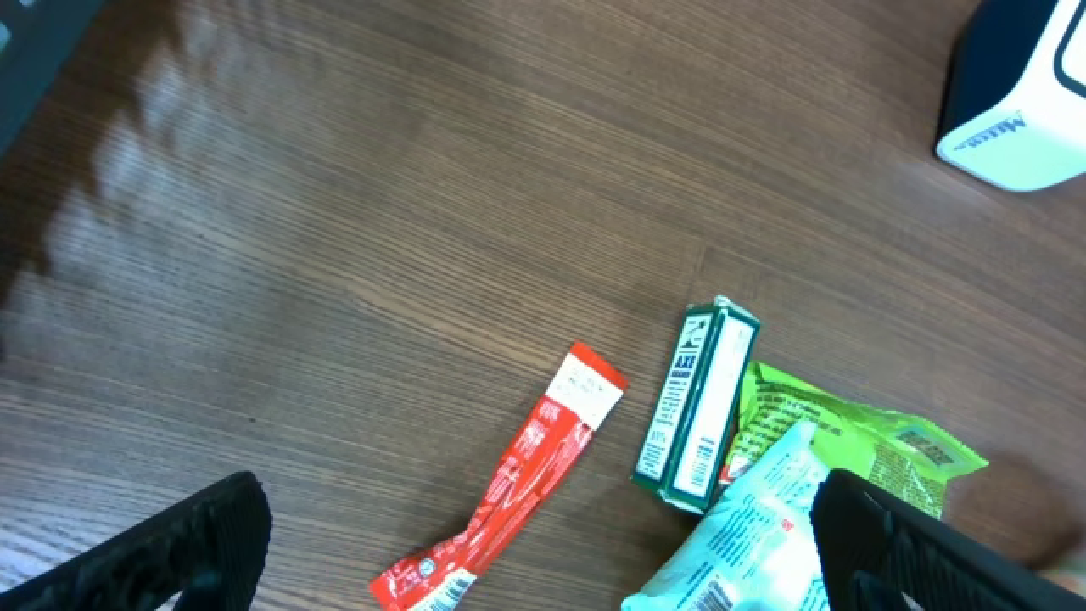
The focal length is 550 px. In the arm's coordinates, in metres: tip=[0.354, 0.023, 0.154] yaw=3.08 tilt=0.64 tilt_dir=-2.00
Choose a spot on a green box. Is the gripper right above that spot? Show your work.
Green box: pixel (684, 448)
Where the gripper would land: (447, 426)
Offset right in the image ≈ 0.104 m
Offset up in the image ≈ -0.009 m
Image right, in the arm's axes = (cos(yaw), sin(yaw)) = (cos(3.08), sin(3.08)) = (-0.998, 0.062)
Image up, in the arm's axes = (-sin(yaw), cos(yaw)) = (-0.062, -0.998)
Move = offset right · image right + offset up · image up = 0.104 · (-0.998, 0.062) + (-0.009) · (-0.062, -0.998) = (-0.103, 0.015) m
New position = tip + move = (0.354, 0.023) + (-0.103, 0.015) = (0.251, 0.038) m
Distance to move = √((-0.103)² + 0.015²) = 0.104 m
Lined up (within 0.02 m)? 0.104 ≥ 0.02, so no
